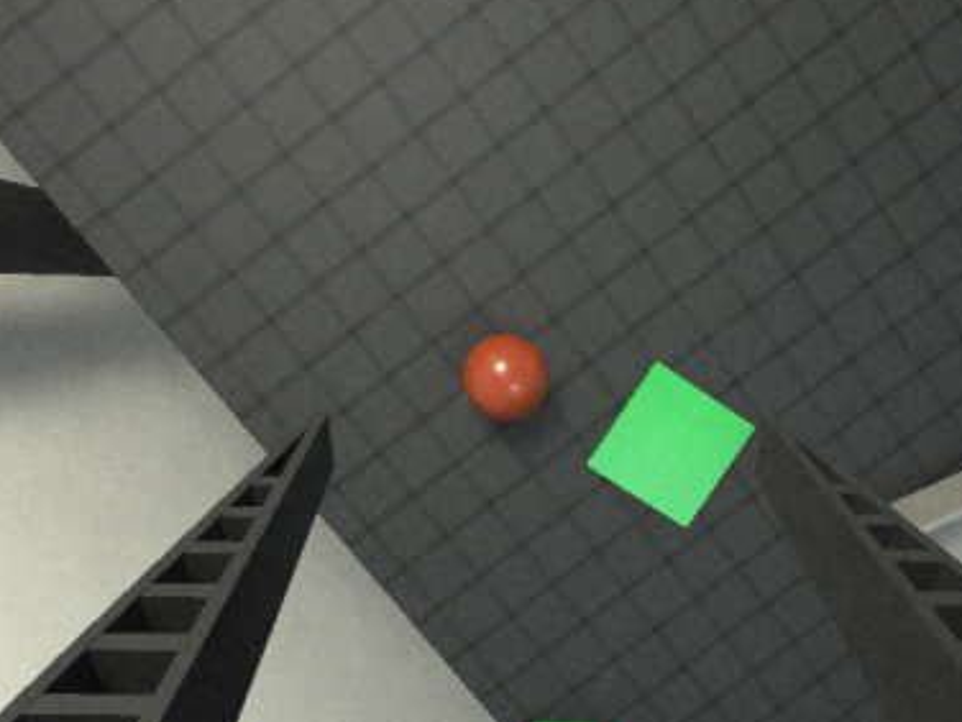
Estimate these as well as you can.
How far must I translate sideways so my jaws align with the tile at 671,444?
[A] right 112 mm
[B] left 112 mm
[A] right 112 mm
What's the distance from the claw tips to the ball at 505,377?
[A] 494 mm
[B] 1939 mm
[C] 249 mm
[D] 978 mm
[C] 249 mm
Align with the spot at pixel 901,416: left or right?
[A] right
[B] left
[A] right
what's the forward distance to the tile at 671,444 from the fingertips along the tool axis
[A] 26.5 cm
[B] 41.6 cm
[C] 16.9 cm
[A] 26.5 cm
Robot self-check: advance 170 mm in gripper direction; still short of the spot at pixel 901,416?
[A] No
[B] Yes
[B] Yes
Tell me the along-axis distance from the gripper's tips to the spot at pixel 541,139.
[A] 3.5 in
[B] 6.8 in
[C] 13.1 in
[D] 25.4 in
[C] 13.1 in
